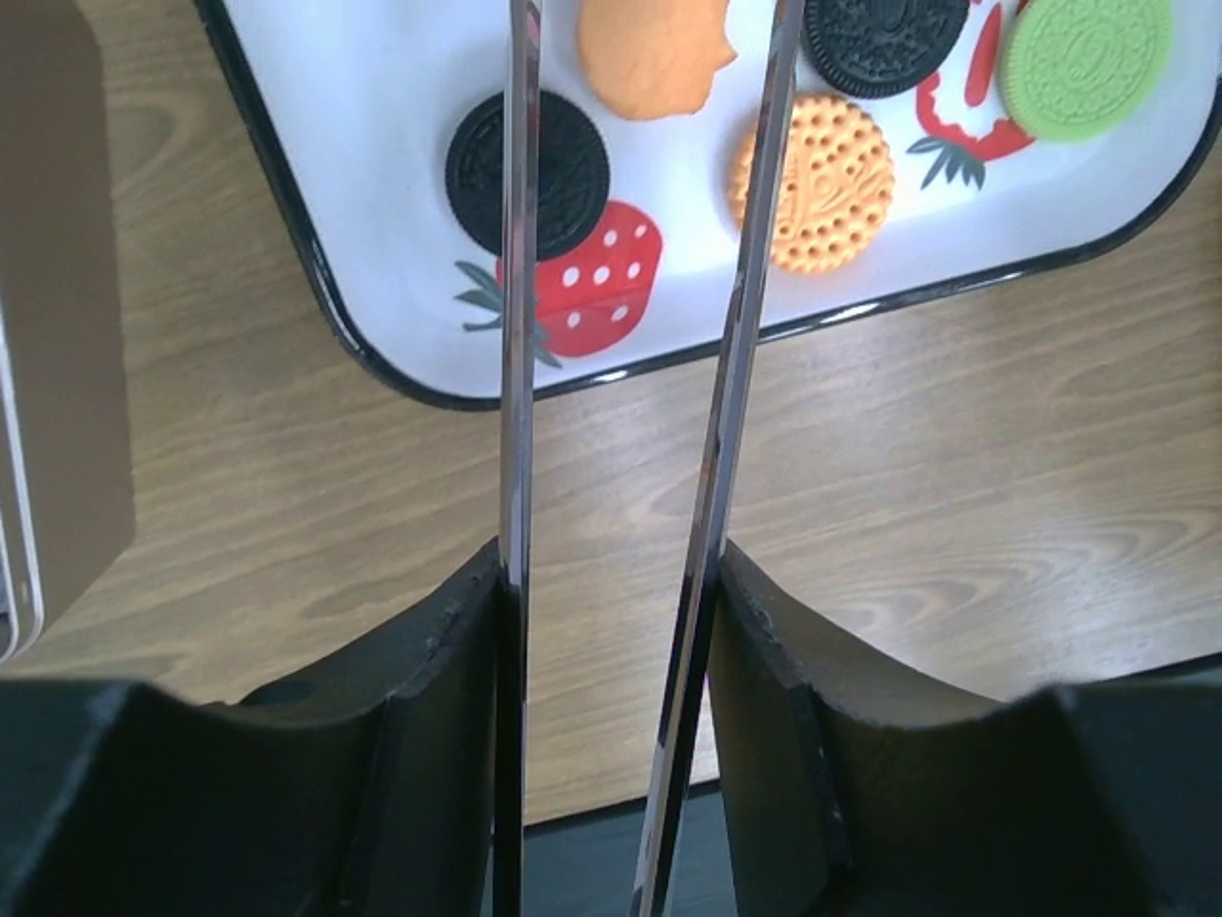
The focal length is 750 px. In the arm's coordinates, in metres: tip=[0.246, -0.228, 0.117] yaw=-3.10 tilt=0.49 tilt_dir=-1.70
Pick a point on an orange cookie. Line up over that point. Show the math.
Orange cookie: at (655, 56)
Where the gripper would land: (583, 391)
Gap right in the picture ≈ 0.020 m
Gap up in the picture ≈ 0.098 m
Picture right, in the arm's axes = (cos(yaw), sin(yaw)) = (cos(-3.10), sin(-3.10)) = (-0.999, -0.042)
Picture up, in the arm's axes = (-sin(yaw), cos(yaw)) = (0.042, -0.999)
Move = gap right · picture right + gap up · picture up = 0.020 · (-0.999, -0.042) + 0.098 · (0.042, -0.999) = (-0.016, -0.099) m
Target = tip + move = (0.246, -0.228) + (-0.016, -0.099) = (0.230, -0.327) m
Length of the move = √((-0.016)² + (-0.099)²) = 0.100 m
Lined up already (within 0.02 m)? 0.100 ≥ 0.02, so no
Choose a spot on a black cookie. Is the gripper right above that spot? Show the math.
Black cookie: at (575, 170)
Where the gripper would land: (583, 391)
Gap right in the picture ≈ -0.001 m
Gap up in the picture ≈ 0.070 m
Picture right, in the arm's axes = (cos(yaw), sin(yaw)) = (cos(-3.10), sin(-3.10)) = (-0.999, -0.042)
Picture up, in the arm's axes = (-sin(yaw), cos(yaw)) = (0.042, -0.999)
Move = gap right · picture right + gap up · picture up = -0.001 · (-0.999, -0.042) + 0.070 · (0.042, -0.999) = (0.004, -0.070) m
Target = tip + move = (0.246, -0.228) + (0.004, -0.070) = (0.250, -0.298) m
Length of the move = √(0.004² + (-0.070)²) = 0.070 m
Lined up (within 0.02 m)? 0.070 ≥ 0.02, so no
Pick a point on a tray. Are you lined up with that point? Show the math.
Tray: at (354, 94)
Where the gripper would land: (583, 391)
Gap right in the picture ≈ -0.061 m
Gap up in the picture ≈ 0.091 m
Picture right, in the arm's axes = (cos(yaw), sin(yaw)) = (cos(-3.10), sin(-3.10)) = (-0.999, -0.042)
Picture up, in the arm's axes = (-sin(yaw), cos(yaw)) = (0.042, -0.999)
Move = gap right · picture right + gap up · picture up = -0.061 · (-0.999, -0.042) + 0.091 · (0.042, -0.999) = (0.065, -0.088) m
Target = tip + move = (0.246, -0.228) + (0.065, -0.088) = (0.311, -0.316) m
Length of the move = √(0.065² + (-0.088)²) = 0.109 m
Lined up (within 0.02 m)? 0.109 ≥ 0.02, so no
